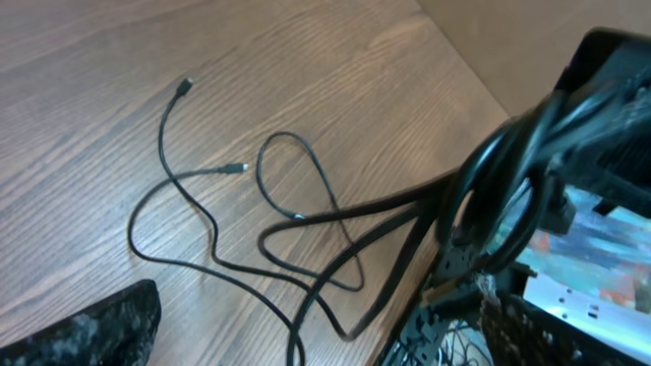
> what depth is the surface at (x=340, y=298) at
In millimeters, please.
478 millimeters
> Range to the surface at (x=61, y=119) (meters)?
0.384 meters
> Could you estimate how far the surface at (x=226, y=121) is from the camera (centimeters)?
48.0 centimeters
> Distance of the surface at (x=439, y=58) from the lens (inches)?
30.8 inches
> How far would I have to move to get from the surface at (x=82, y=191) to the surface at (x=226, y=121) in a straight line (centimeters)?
19.7 centimeters
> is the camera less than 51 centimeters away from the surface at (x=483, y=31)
no
